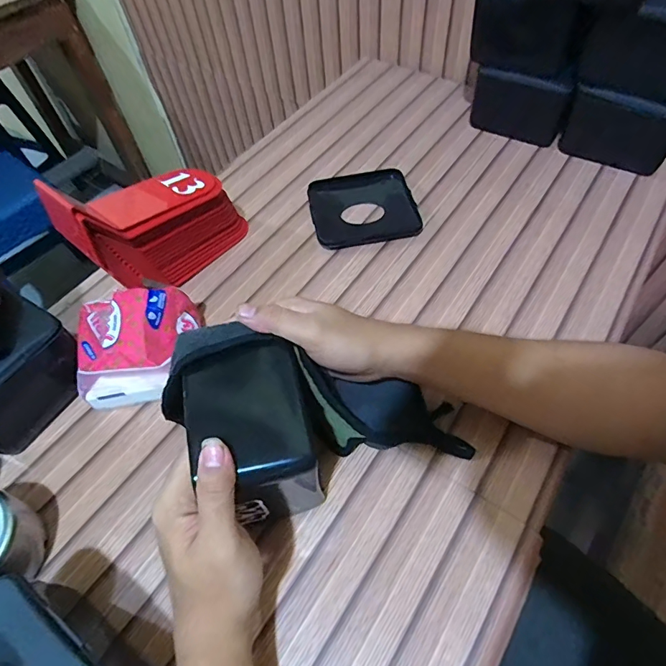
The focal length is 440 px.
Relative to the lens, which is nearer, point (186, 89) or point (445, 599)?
point (445, 599)

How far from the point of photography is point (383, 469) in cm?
37.9

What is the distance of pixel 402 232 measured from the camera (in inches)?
20.60

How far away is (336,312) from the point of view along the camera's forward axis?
33.6 cm

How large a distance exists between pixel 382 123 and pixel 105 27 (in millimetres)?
962

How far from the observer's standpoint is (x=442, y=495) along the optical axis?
362 millimetres

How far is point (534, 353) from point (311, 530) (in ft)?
0.750

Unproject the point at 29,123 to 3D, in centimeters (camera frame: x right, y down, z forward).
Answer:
(-110.4, -76.2, 159.5)

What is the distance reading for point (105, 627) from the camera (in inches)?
12.58

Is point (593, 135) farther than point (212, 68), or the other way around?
point (212, 68)

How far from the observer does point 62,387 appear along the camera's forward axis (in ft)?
1.431

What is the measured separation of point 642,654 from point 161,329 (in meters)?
0.559

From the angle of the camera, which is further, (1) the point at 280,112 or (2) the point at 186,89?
(2) the point at 186,89

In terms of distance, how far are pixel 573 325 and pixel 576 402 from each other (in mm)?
145

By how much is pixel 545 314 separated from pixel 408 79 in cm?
51.0

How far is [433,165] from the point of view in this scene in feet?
2.016

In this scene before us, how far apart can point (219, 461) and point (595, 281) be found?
0.435m

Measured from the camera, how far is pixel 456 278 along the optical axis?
49.5cm

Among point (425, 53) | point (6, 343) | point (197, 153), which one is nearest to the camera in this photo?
point (6, 343)

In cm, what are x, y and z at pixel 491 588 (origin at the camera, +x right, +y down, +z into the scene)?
(11.8, 18.9, 32.4)

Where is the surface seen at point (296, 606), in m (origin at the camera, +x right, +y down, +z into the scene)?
(-0.027, 0.203, 0.325)

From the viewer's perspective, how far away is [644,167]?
1.867ft

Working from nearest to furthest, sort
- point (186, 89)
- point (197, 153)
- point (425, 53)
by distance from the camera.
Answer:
point (425, 53), point (186, 89), point (197, 153)
